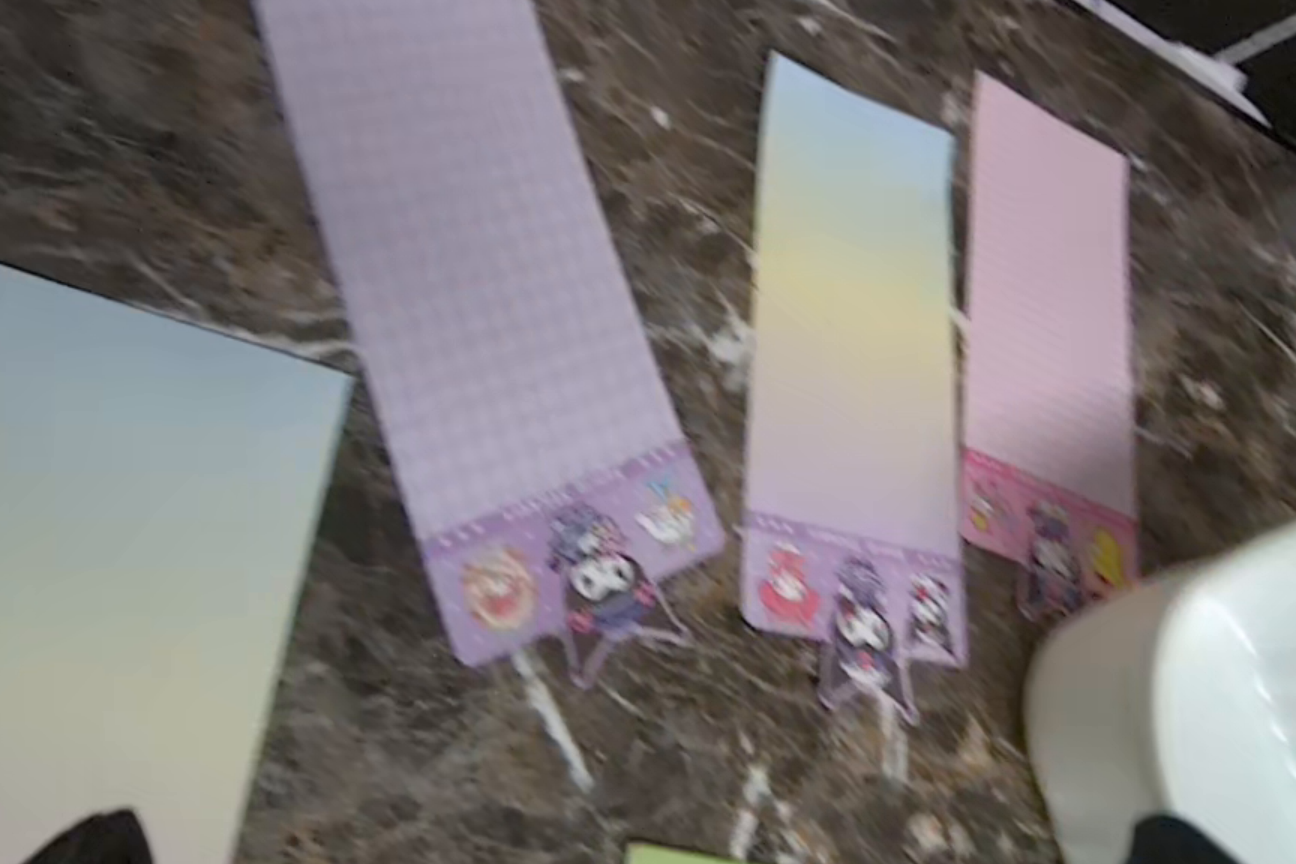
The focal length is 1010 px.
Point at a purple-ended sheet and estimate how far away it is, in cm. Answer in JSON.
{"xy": [557, 500], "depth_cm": 30.8}
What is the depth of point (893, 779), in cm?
33.1
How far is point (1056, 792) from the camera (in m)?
0.338
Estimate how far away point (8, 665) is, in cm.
23.6
